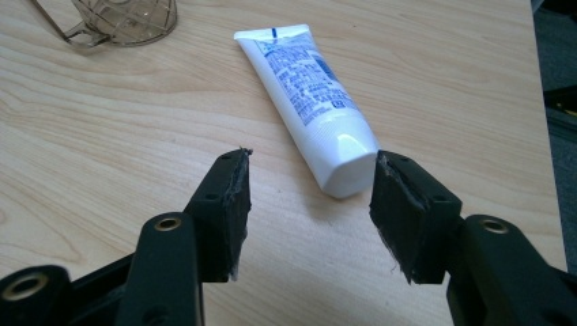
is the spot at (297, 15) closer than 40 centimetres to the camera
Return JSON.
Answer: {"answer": true}
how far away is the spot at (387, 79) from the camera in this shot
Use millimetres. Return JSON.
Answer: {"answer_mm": 227}
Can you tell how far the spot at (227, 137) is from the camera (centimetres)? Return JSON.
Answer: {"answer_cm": 18.9}
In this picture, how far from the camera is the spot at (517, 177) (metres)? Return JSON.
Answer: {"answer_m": 0.183}
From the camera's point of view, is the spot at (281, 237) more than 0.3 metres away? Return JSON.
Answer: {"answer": false}
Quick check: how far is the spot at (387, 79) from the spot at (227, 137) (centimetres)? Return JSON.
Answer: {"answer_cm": 13.0}
